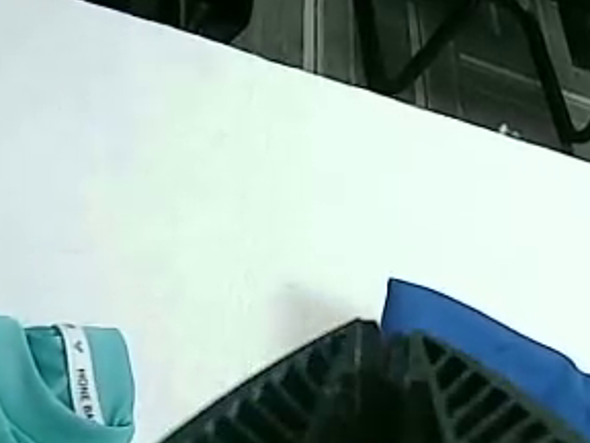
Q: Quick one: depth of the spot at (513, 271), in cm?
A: Roughly 56.6 centimetres.
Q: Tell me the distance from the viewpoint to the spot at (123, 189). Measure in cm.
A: It's about 50.9 centimetres away.
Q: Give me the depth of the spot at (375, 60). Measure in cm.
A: Close to 174.0 centimetres.
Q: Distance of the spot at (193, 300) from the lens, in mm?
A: Its depth is about 481 millimetres.
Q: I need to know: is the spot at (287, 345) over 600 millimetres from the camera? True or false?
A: False
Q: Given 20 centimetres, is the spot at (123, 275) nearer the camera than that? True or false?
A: False
